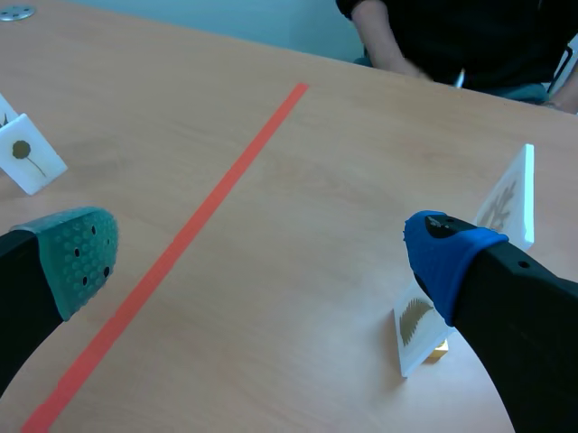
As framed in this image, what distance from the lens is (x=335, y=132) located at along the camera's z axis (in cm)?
50.9

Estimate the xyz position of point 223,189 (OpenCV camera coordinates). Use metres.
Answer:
(-0.088, -0.031, 0.440)

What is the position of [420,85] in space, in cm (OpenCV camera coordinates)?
(20.9, -21.6, 58.4)

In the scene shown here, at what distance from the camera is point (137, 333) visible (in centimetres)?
33.1

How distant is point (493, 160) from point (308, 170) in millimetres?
255

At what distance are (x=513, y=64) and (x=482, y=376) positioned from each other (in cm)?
65.1

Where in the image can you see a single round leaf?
(24, 152)

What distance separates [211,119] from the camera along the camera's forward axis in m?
0.522

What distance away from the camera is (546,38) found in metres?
0.669

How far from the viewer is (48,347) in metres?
0.321

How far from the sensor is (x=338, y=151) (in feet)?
1.591

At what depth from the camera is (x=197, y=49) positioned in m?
0.643

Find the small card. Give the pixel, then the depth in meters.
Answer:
(417, 331), 0.277 meters

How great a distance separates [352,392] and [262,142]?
0.333 metres

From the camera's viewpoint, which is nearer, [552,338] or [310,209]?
[552,338]

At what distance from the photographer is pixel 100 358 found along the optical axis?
1.039ft

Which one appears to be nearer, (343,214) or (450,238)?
(450,238)

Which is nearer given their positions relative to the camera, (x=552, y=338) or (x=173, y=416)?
(x=552, y=338)

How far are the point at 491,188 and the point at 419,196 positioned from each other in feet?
0.323
